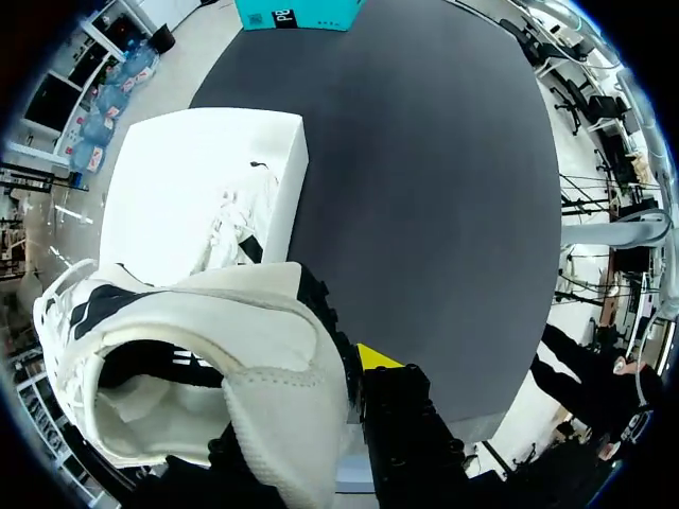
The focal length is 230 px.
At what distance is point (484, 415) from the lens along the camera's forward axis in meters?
0.403

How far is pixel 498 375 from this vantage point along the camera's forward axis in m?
0.396

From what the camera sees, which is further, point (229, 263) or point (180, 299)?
point (229, 263)

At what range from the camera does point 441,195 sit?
36.4 cm

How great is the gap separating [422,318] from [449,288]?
74 millimetres

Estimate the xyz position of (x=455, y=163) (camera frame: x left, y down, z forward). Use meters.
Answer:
(-0.229, -0.187, 0.362)

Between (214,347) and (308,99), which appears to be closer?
(214,347)

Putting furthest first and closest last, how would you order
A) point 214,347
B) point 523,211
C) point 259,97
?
point 523,211, point 259,97, point 214,347

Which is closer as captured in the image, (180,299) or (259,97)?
(180,299)

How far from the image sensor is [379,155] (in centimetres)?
35.5

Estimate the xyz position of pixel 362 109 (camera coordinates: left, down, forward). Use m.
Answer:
(-0.047, -0.281, 0.349)

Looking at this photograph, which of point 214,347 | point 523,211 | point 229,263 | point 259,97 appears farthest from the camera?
point 523,211

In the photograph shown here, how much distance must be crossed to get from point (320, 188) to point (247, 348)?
12.79 inches

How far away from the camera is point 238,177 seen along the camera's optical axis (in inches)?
11.25

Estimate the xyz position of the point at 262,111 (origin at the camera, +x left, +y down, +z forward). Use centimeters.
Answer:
(8.6, -17.0, 20.6)

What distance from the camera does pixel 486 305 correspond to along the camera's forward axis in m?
0.381

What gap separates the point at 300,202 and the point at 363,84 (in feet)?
0.921

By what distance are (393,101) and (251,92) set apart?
28.4 centimetres

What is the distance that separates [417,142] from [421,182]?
82 mm

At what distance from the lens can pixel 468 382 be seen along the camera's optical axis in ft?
1.280

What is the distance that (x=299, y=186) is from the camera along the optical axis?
1.072 ft

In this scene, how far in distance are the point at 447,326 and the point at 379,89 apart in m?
0.484

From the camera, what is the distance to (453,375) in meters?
0.386
